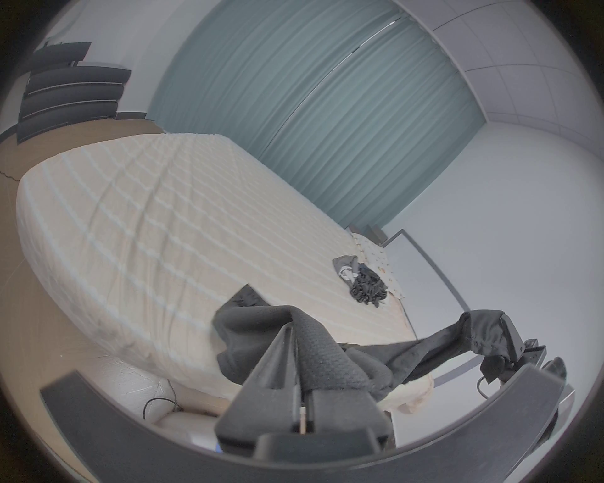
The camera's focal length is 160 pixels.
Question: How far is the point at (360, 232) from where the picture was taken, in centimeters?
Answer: 199.0cm

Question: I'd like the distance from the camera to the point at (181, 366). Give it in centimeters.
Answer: 20.5cm

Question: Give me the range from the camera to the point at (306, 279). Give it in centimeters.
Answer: 61.5cm

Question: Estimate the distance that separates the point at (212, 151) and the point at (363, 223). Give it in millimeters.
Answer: 1808mm

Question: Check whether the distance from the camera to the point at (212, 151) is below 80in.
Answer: yes

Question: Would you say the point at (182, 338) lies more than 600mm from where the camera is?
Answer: no

